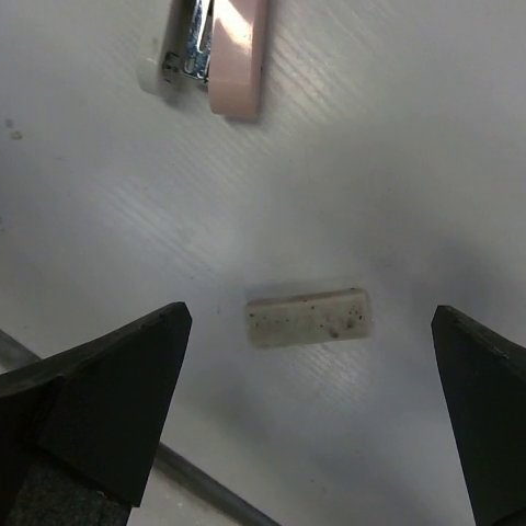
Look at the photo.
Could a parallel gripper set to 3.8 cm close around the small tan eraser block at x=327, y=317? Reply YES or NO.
YES
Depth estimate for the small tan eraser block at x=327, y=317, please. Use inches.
7.3 in
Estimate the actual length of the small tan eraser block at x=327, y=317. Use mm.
55 mm
